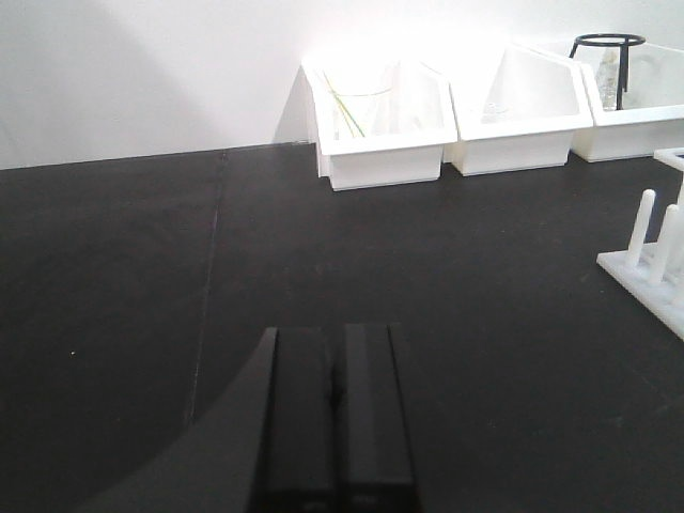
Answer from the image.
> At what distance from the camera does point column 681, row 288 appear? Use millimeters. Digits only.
379
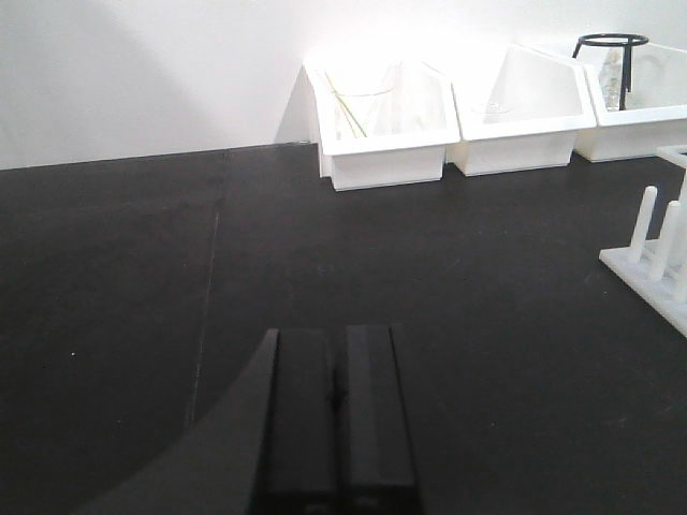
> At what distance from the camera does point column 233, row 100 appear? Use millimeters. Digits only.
777
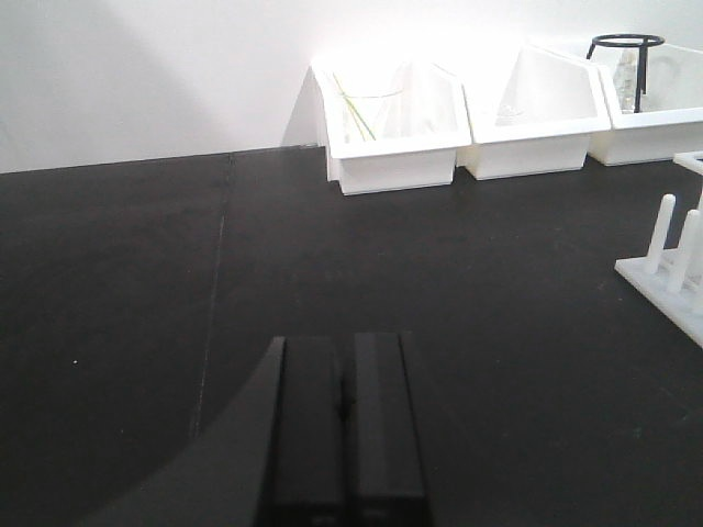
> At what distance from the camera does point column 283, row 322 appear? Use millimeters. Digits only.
421
